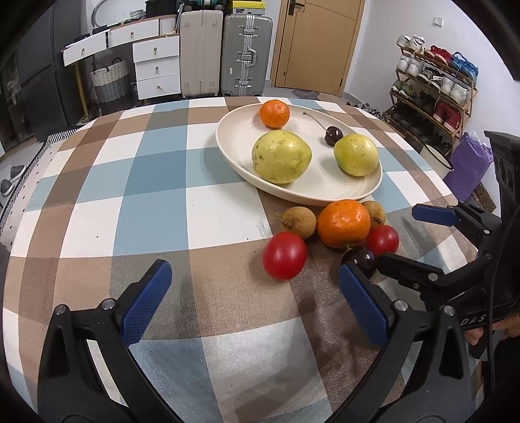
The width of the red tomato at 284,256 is 0.028 metres.
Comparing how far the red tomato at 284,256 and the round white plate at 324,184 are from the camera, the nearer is the red tomato.
